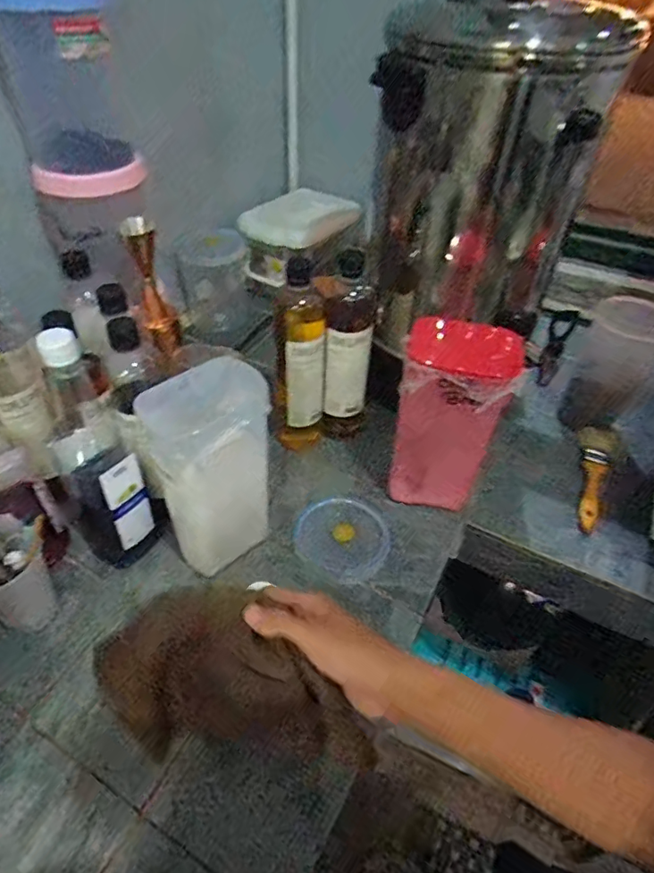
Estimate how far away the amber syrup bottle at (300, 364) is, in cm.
71.0
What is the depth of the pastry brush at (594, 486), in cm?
74.5
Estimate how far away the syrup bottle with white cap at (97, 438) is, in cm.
56.2
